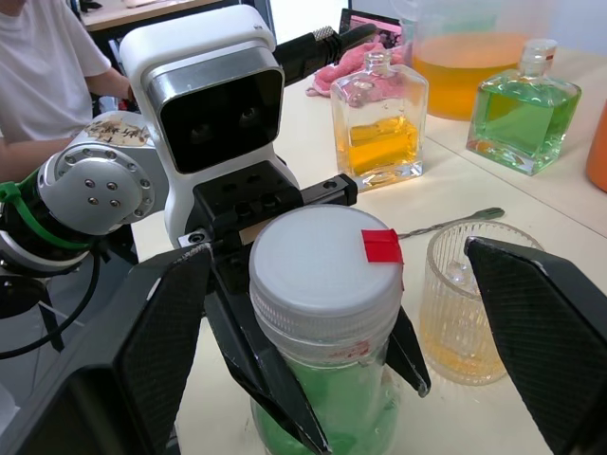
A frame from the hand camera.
distance camera the spot at 422,212 Answer: 397 mm
Tell me the distance from the viewpoint to the spot at 31,209. Answer: 220 mm
whether the spot at 76,244 is farther from the viewer than the spot at 172,34 Answer: yes
How far is it from the spot at 172,34 over to the spot at 507,299? Answer: 115 mm
Check whether the distance from the camera to the spot at 140,178 is below 100 mm. Answer: no
What is the distance between the camera and the spot at 294,220? Answer: 116 mm
